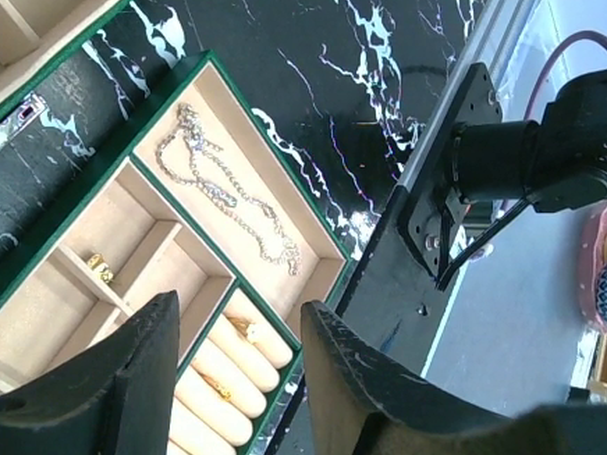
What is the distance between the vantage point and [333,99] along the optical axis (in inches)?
14.14

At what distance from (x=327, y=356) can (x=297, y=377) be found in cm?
25.0

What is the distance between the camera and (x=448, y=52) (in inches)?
18.95

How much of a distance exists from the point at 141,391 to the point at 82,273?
0.452 ft

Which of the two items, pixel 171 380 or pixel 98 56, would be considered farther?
pixel 98 56

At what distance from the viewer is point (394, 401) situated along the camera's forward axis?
0.078 meters

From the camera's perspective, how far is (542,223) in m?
0.665

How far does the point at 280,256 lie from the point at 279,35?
0.424 ft

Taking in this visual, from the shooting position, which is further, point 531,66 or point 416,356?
point 531,66

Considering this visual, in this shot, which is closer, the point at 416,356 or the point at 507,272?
the point at 416,356

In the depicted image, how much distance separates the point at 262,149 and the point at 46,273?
4.95 inches

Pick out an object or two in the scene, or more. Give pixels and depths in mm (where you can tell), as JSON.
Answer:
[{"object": "tray", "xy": [39, 319], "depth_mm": 208}, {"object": "chain", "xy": [220, 188]}]

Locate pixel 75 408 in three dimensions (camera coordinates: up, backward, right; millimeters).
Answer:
(-24, -67, -29)

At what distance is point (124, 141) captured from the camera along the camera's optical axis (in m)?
0.224

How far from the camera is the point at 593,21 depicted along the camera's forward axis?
0.671 meters

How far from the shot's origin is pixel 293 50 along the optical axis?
0.328 meters

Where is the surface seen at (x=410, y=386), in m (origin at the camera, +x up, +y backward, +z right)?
(-0.025, -0.087, 0.017)

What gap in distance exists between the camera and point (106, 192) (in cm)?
23.0
